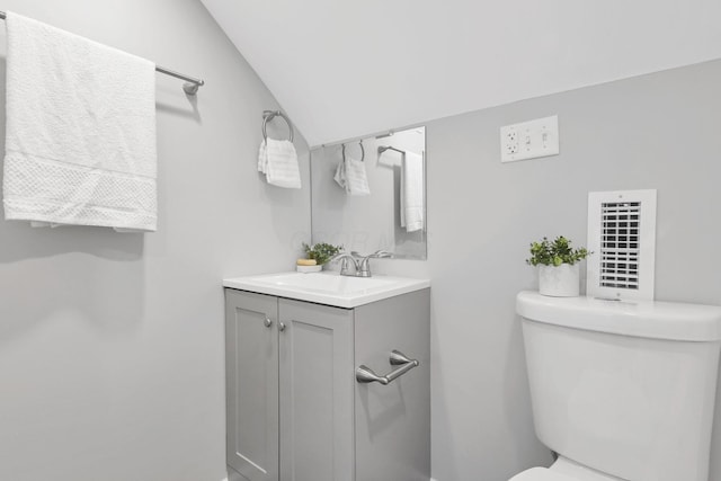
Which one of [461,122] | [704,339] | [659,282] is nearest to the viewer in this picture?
[704,339]

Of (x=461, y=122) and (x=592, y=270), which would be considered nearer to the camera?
(x=592, y=270)

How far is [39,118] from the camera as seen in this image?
3.02ft

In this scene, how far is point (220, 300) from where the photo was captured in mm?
1417

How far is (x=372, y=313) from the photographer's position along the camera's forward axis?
1084mm

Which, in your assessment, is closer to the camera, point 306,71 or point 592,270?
point 592,270

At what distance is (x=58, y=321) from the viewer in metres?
1.03

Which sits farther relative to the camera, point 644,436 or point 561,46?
point 561,46

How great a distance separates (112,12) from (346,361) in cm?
134

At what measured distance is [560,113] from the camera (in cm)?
110

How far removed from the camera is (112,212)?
3.40 feet

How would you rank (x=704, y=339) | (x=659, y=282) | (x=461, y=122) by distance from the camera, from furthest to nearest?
(x=461, y=122) > (x=659, y=282) > (x=704, y=339)

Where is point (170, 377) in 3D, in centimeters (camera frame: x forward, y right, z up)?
(127, -69, -50)

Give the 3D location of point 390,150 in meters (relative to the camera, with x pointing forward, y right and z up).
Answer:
(1.48, 0.13, 0.38)

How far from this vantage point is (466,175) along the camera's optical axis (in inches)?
50.7

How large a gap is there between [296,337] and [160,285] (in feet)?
1.75

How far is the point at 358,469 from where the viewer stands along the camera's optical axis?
41.0 inches

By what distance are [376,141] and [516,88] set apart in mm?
581

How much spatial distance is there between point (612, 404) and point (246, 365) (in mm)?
1167

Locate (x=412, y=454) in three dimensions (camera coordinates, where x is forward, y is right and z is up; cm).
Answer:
(128, 19, -78)

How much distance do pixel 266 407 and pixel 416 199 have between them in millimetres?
967

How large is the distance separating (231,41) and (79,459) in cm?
159

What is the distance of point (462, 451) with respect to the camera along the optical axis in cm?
132
